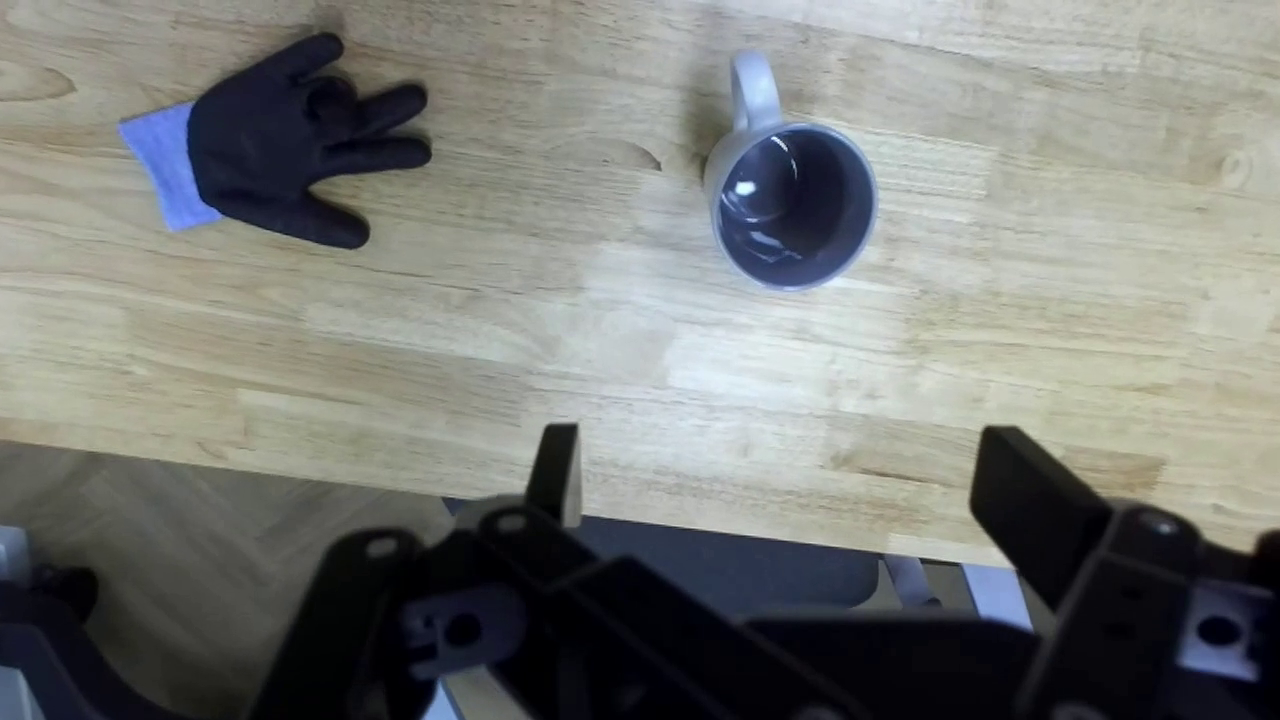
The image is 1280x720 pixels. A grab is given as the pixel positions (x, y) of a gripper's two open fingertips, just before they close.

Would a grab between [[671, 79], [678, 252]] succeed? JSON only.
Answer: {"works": false, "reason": "slips"}

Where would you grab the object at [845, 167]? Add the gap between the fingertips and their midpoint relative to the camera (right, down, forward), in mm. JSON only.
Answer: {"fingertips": [[745, 114], [745, 282]], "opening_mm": 90, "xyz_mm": [54, -87, 396]}

